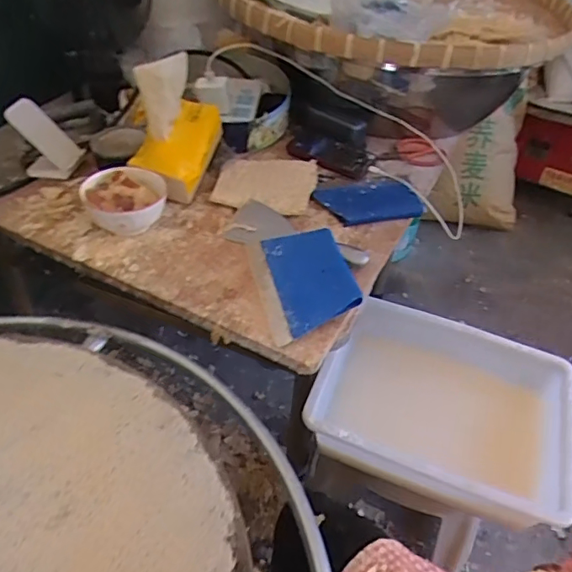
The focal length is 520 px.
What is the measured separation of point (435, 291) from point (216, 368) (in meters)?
0.70

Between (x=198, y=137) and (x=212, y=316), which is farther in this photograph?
(x=198, y=137)

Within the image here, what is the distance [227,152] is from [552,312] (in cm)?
107.1

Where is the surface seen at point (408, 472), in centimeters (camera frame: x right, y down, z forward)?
(16.1, 24.6, 68.9)

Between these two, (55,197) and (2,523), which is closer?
(2,523)

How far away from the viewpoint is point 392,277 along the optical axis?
1.58 meters

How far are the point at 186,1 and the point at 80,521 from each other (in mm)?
1179

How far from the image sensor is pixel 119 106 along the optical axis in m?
1.09

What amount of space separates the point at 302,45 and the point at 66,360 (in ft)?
2.20

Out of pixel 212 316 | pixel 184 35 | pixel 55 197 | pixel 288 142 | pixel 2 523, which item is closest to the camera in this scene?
pixel 2 523

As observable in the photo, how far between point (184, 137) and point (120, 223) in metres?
0.18

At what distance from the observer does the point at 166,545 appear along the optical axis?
0.44 m

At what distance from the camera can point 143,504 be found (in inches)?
18.23

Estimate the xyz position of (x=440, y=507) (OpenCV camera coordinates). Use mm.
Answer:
(228, 327, 771)

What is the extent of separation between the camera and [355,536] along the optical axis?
0.55 m

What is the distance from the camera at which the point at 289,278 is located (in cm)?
68.8

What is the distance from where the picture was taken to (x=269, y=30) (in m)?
0.92

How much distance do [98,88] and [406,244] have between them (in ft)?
3.13

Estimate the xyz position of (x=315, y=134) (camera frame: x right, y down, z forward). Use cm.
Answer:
(6.3, -32.0, 110.2)

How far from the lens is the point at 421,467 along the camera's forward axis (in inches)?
26.41

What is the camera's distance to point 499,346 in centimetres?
82.7

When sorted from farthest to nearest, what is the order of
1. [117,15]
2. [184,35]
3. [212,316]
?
[184,35]
[117,15]
[212,316]
